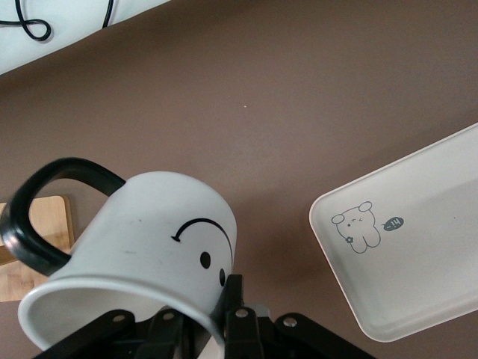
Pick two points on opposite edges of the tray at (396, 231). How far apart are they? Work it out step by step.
True size ≈ 21.8 cm
Edges: (389, 165), (459, 315)
Size in pixels = √((459 - 389)² + (315 - 165)²) = 166 px
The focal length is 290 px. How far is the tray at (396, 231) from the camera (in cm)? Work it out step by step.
Depth = focal length · true size / size in pixels = 290 · 21.8 / 166 = 38.1 cm
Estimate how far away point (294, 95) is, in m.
0.415
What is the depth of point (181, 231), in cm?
14.3
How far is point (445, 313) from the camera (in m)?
0.384
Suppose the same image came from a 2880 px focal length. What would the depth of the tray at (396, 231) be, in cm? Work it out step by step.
Depth = focal length · true size / size in pixels = 2880 · 21.8 / 166 = 378.2 cm
